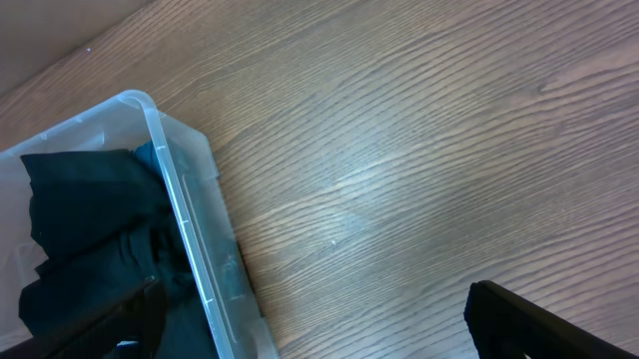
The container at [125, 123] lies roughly three hundred seventy-one millimetres from the fingertips.
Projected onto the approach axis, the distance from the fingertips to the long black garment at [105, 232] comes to two hundred thirty-seven millimetres.
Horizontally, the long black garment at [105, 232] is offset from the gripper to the left.
